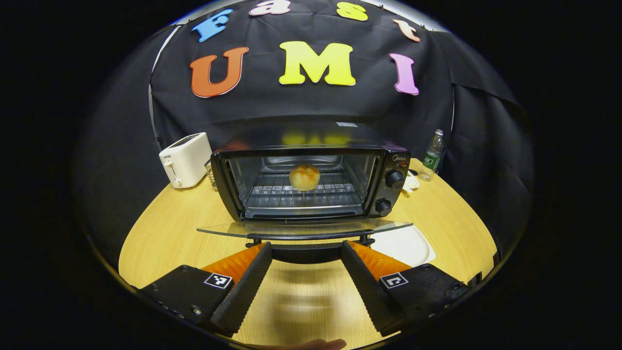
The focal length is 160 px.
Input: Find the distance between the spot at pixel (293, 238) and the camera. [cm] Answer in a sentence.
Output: The distance from the camera to the spot at pixel (293, 238) is 13.9 centimetres.
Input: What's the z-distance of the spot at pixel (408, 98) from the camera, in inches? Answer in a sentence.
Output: In camera coordinates, the spot at pixel (408, 98) has a depth of 22.2 inches.
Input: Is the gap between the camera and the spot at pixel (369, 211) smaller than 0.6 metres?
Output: yep
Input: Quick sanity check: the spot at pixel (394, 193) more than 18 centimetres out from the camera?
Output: yep
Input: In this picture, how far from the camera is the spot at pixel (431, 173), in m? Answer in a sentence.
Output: In this image, the depth of the spot at pixel (431, 173) is roughly 0.408 metres.
